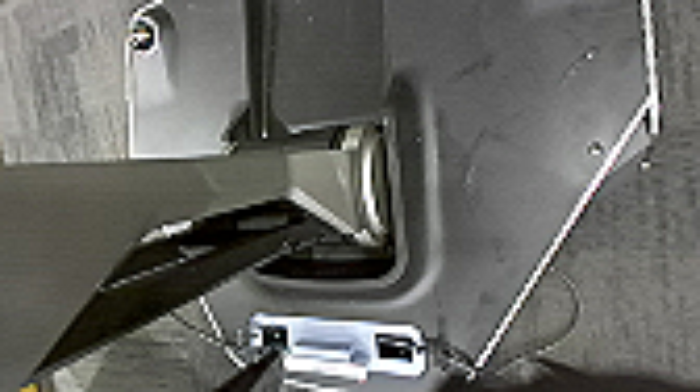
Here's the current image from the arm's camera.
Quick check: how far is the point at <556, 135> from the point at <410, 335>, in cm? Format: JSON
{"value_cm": 25.4}
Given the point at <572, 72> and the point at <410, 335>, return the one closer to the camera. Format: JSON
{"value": "point at <572, 72>"}
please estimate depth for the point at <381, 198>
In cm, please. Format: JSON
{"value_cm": 37.2}
